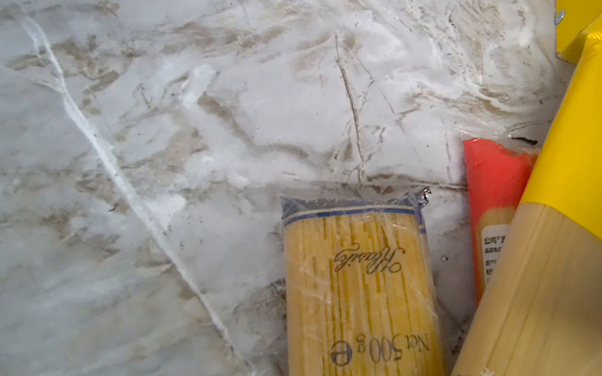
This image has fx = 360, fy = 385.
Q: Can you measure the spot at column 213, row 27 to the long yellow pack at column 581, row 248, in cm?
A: 24.0
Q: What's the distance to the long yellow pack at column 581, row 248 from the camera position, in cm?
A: 15.9
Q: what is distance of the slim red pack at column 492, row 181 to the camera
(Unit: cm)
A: 20.0
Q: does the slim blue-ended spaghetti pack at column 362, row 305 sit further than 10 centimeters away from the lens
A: yes
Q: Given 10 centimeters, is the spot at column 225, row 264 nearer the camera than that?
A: no
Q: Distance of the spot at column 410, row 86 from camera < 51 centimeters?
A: yes
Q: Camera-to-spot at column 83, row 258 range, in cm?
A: 18.8
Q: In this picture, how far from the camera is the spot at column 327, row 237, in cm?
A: 17.2
